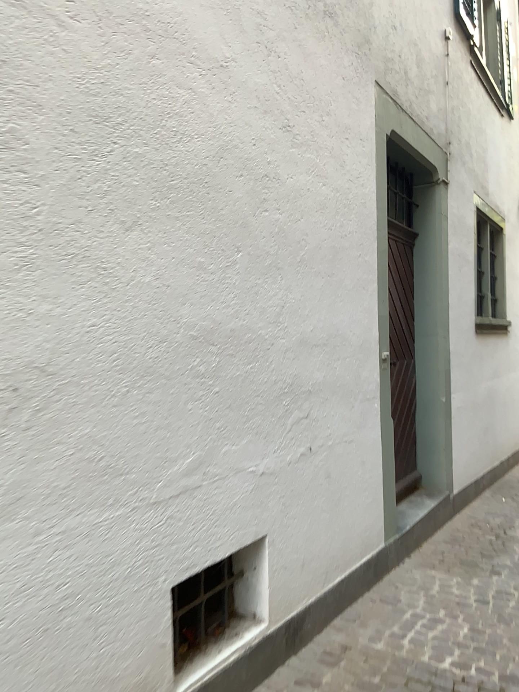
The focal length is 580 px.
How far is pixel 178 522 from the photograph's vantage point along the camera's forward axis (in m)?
2.04

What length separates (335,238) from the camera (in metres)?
3.18

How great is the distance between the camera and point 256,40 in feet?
8.37

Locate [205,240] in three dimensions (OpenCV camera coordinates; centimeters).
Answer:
(-20, -38, 222)

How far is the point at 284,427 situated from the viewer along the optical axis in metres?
2.68

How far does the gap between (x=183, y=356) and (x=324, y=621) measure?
68.0 inches

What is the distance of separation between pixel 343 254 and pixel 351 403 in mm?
849

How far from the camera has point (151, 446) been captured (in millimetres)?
1931

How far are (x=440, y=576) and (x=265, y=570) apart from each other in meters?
1.68

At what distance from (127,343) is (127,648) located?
37.6 inches

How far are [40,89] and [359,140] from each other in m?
2.33

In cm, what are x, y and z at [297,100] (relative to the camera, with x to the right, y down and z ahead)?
(19, -118, 286)

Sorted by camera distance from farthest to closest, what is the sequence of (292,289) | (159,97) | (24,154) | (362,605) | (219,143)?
(362,605) > (292,289) > (219,143) > (159,97) > (24,154)

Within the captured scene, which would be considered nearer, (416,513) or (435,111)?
(416,513)

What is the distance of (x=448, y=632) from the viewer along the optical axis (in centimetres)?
292

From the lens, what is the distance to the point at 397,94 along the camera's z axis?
411cm

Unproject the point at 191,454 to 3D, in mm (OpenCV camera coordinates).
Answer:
(-243, 424, 2117)

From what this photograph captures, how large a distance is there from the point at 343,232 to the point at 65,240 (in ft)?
6.38

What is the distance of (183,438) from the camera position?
6.82 ft

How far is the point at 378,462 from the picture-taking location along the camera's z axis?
11.9ft

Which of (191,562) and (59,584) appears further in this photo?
(191,562)

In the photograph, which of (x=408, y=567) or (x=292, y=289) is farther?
(x=408, y=567)

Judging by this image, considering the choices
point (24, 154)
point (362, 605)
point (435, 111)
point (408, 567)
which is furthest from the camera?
point (435, 111)
